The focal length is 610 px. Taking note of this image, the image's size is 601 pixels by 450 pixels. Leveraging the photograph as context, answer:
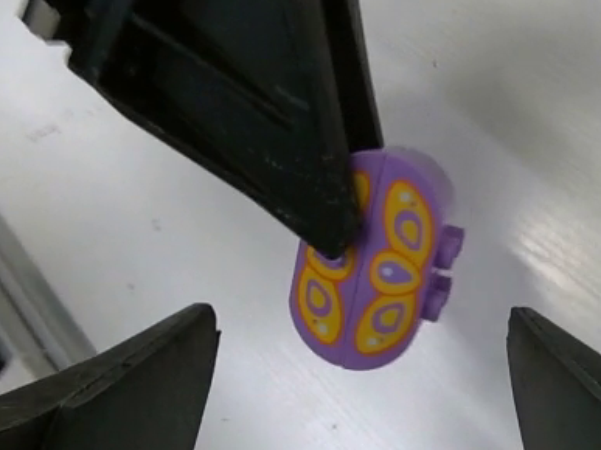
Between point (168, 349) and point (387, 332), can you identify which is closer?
point (168, 349)

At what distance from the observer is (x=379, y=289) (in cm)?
16.6

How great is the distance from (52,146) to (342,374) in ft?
0.87

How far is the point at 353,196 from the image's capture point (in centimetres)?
16.4

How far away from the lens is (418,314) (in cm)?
16.7

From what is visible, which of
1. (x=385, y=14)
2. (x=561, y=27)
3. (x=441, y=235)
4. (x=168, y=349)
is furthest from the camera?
(x=385, y=14)

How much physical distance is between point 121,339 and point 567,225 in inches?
10.51

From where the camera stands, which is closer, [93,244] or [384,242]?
[384,242]

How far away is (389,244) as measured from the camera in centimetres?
16.3

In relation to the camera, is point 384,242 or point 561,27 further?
point 561,27

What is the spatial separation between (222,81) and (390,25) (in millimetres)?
200

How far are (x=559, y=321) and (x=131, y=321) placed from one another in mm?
250

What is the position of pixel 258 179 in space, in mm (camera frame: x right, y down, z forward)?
(-11, -12, 166)

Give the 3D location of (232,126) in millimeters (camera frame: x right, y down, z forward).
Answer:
(-17, -26, 166)

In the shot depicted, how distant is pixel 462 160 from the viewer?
30.1 cm

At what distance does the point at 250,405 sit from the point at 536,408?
0.24 meters

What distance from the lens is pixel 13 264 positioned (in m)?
0.44

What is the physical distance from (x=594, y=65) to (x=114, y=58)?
0.731 ft

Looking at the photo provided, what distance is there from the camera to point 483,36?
1.011ft

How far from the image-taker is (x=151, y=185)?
396 millimetres

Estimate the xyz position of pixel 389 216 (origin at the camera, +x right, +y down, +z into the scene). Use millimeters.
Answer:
(24, -2, 163)

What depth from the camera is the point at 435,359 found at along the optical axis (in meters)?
0.29

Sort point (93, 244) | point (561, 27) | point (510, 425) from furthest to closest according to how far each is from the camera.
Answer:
point (93, 244), point (561, 27), point (510, 425)
